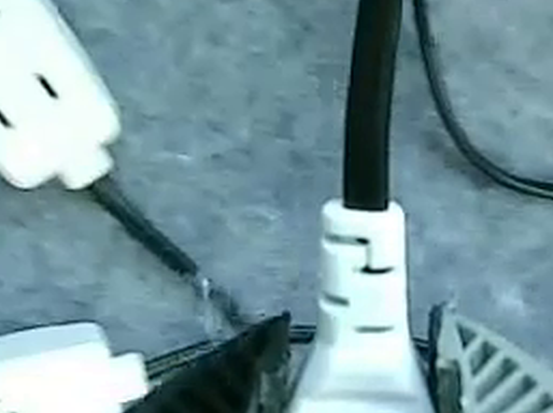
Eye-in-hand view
(1) Say which is more distant from the camera: the white multi-slot outlet block at (3, 59) or the surface at (26, 302).
Solution: surface at (26, 302)
(2) Which is at less depth: the surface at (214, 381) or the surface at (487, 179)?
Solution: surface at (214, 381)
(3) Quick check: how far is the white multi-slot outlet block at (3, 59) from the white rectangular outlet socket at (3, 405) in metres? Number only.
Solution: 0.082
(4) Would you say the surface at (356, 239) or the surface at (452, 9) is farther from the camera?
Solution: surface at (452, 9)
